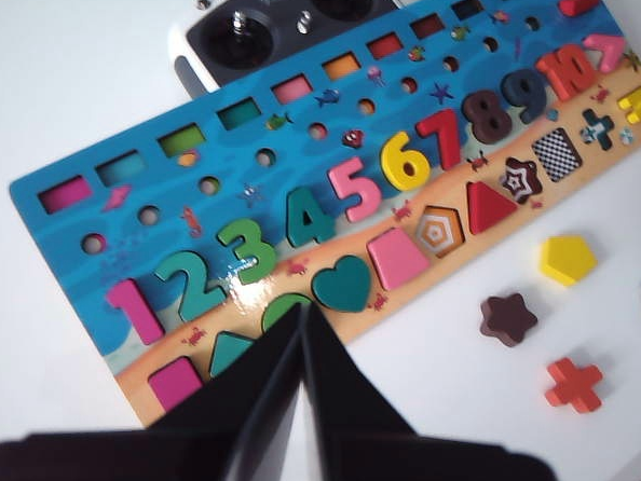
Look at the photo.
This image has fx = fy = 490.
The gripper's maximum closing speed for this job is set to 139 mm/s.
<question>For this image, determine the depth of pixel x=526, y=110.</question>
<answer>Roughly 34.9 cm.</answer>
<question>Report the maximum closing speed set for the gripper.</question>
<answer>139 mm/s</answer>
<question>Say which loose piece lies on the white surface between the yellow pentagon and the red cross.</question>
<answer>The dark brown star-shaped piece lies between them.</answer>
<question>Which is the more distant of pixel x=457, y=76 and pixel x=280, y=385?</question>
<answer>Pixel x=457, y=76.</answer>
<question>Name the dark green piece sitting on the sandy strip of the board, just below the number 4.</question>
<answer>A heart-shaped puzzle piece.</answer>
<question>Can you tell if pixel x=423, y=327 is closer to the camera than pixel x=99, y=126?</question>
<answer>Yes.</answer>
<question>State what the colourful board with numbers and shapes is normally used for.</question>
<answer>It is used to teach young children numbers, shapes and colours by fitting pieces into matching slots.</answer>
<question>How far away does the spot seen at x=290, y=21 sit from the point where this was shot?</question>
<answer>Roughly 35.0 cm.</answer>
